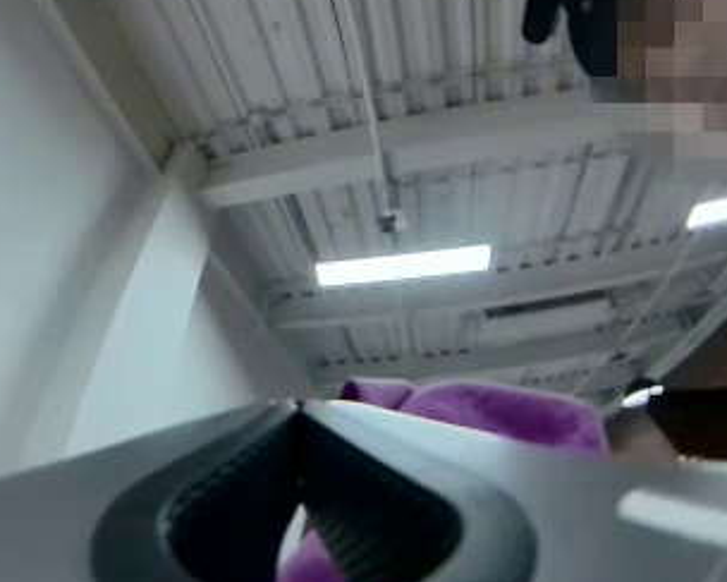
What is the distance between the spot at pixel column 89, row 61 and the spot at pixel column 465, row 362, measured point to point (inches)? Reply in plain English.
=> The distance from the spot at pixel column 89, row 61 to the spot at pixel column 465, row 362 is 173 inches.
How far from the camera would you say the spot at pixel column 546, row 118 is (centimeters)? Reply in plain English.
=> The spot at pixel column 546, row 118 lies at roughly 183 centimeters from the camera.
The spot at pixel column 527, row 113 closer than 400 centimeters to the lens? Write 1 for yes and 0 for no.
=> 1
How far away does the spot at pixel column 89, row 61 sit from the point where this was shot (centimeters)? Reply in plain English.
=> The camera sees the spot at pixel column 89, row 61 at a depth of 117 centimeters.
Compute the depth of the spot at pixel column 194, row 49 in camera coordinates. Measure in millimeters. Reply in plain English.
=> Relative to the camera, the spot at pixel column 194, row 49 sits at a depth of 1518 millimeters.
